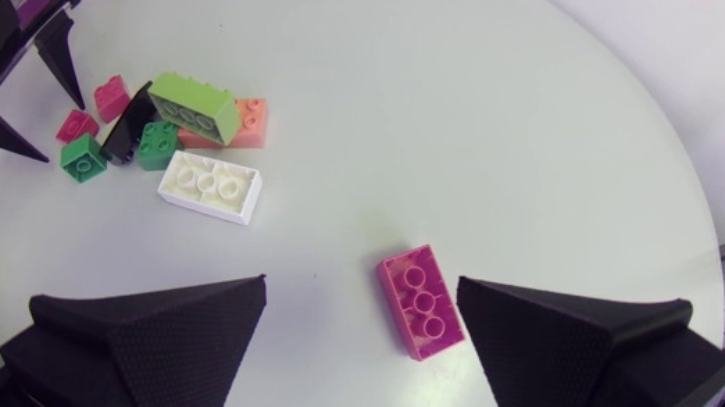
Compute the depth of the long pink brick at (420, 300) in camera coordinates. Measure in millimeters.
179 millimetres
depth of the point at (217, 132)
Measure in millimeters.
186 millimetres
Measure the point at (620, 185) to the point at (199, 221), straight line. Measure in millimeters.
404 millimetres
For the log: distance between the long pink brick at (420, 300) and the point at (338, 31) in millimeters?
253 millimetres
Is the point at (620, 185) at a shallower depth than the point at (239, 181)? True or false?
false
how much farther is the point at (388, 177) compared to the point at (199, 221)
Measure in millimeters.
32 millimetres
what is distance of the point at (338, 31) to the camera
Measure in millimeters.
277 millimetres
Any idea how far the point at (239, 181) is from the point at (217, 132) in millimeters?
37 millimetres
